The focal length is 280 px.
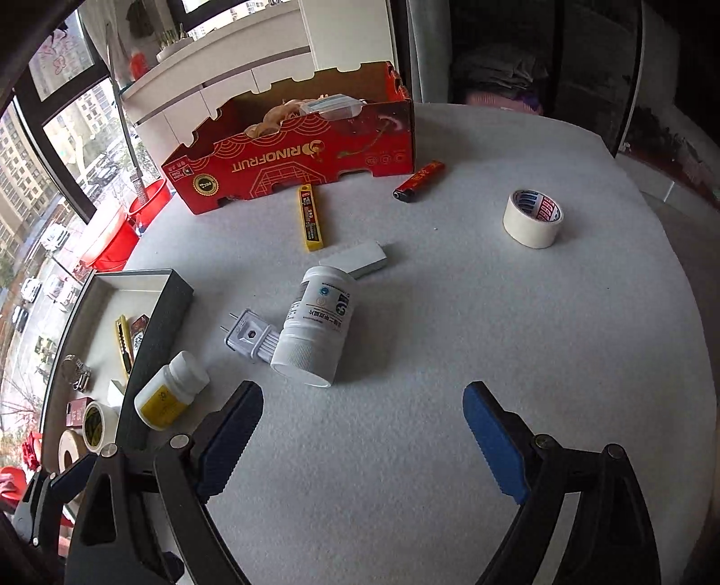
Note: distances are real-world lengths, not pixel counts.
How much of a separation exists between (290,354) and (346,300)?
49 mm

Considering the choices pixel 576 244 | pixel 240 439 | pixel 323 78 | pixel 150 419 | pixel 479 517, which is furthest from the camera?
pixel 323 78

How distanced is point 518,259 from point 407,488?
7.45 inches

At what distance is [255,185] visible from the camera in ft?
0.92

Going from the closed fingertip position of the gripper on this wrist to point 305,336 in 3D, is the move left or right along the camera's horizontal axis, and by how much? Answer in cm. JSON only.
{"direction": "left", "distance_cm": 3.3}

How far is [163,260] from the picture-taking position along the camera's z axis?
27.4cm

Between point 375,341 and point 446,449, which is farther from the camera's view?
point 375,341

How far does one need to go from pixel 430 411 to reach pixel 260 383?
0.381 ft

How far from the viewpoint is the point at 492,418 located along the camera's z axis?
84 millimetres

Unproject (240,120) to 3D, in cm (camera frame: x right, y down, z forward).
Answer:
(-22.2, -33.9, 38.3)

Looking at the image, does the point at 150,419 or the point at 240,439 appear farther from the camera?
the point at 150,419

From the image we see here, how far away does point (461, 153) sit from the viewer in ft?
0.95

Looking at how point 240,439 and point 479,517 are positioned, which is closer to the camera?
point 240,439

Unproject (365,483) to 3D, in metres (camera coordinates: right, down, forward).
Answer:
(0.001, 0.104, 0.140)

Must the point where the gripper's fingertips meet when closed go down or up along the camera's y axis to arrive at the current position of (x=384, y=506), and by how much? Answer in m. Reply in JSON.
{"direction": "down", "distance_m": 0.080}

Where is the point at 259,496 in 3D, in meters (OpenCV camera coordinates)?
(-0.067, 0.123, 0.140)

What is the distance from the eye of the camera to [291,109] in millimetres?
310

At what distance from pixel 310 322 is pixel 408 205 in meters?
0.16

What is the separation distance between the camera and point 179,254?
0.27 metres

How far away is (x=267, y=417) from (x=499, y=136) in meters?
0.43

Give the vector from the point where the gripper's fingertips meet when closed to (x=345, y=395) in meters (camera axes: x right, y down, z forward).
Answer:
(-0.012, 0.019, 0.041)

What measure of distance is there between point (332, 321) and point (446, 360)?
77mm

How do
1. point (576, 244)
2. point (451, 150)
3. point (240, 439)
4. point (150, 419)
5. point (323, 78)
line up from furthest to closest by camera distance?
1. point (323, 78)
2. point (451, 150)
3. point (576, 244)
4. point (150, 419)
5. point (240, 439)

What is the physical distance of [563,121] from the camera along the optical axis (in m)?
0.32

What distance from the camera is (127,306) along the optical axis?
24.2 centimetres

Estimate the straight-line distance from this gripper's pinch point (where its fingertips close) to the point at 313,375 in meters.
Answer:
0.03

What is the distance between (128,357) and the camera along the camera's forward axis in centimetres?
19.4
